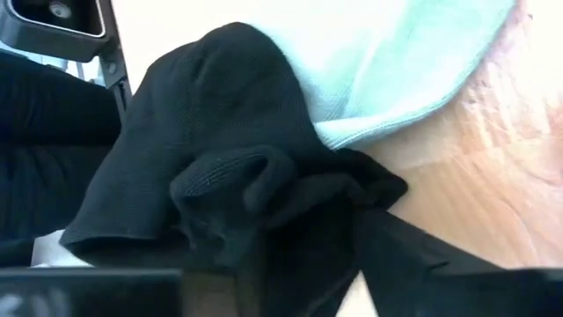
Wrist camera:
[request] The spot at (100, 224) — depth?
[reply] 108 mm or so.
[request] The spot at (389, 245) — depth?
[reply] 73 mm or so.
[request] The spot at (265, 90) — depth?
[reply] 101 mm or so.
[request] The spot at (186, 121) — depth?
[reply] 104 mm or so.
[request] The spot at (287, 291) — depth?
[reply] 100 mm or so.
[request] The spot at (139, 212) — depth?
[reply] 107 mm or so.
